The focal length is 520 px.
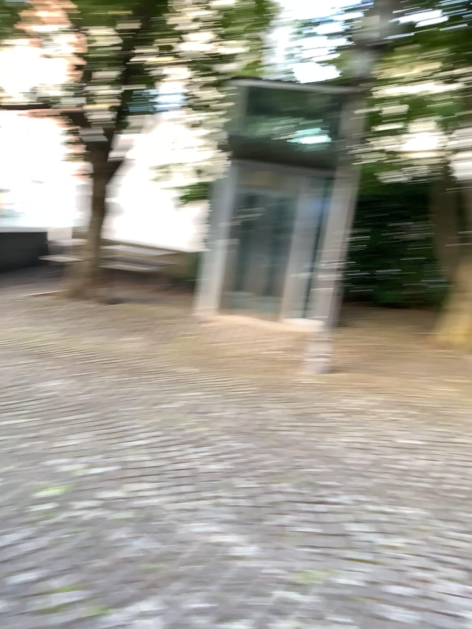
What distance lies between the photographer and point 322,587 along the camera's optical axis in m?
1.91

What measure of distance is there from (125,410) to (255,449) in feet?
3.47

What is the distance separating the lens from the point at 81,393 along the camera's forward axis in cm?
398

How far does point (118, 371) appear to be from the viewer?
466 cm

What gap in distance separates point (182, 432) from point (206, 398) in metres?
0.80

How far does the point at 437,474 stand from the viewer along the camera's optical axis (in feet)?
9.75

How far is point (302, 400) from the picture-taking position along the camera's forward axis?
4.22 meters

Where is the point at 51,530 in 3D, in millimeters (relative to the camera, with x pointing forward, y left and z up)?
(2135, 752, -915)

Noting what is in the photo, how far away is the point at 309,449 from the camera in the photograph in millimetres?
3199

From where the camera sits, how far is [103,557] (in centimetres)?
198

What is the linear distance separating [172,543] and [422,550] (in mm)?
1043

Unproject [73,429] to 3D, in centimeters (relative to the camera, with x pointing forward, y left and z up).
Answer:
(324, 100, -76)

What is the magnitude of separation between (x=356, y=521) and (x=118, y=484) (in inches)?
45.3

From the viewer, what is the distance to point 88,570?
1.90 m

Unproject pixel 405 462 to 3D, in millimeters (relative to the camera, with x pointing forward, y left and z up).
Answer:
(3119, -1021, -924)

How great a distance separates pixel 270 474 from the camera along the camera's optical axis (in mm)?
2803

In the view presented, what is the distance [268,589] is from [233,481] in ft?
2.69
